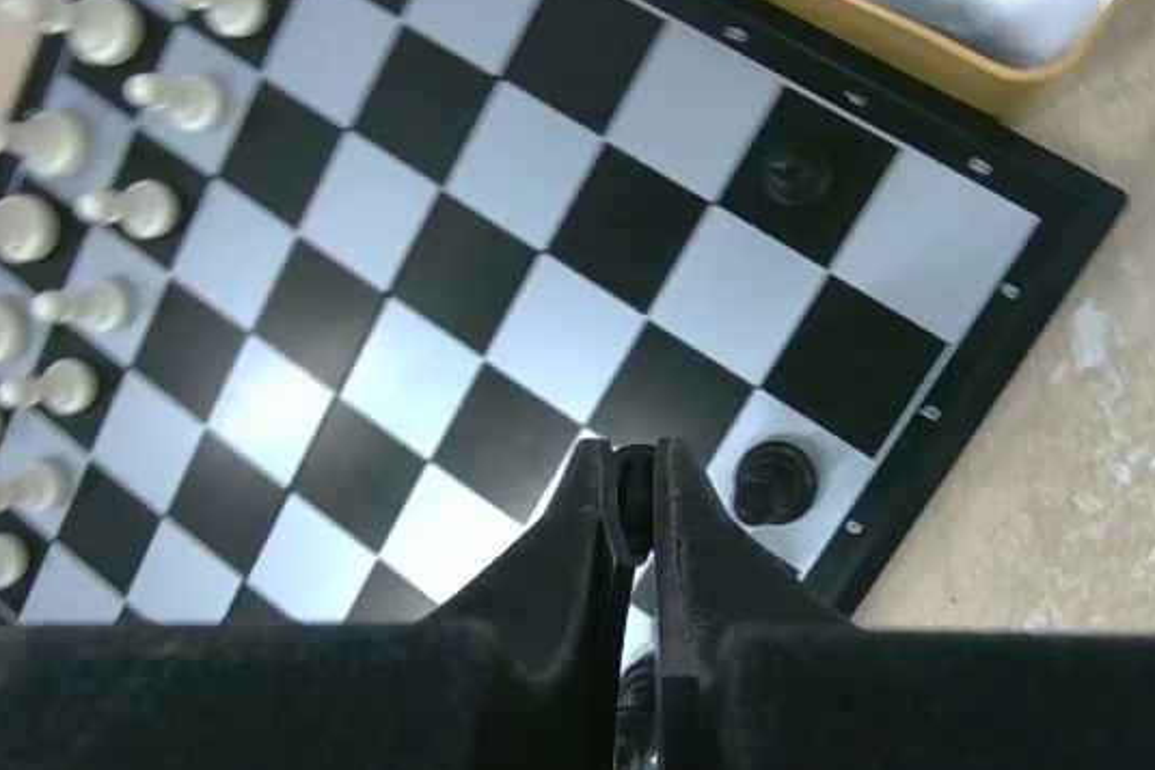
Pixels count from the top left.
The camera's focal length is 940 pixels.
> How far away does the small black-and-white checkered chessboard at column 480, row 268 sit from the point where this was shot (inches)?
9.4
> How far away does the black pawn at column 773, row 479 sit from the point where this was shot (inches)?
8.4
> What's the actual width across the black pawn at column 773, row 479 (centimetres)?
1.9
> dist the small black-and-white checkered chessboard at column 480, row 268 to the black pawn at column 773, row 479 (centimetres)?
9.1
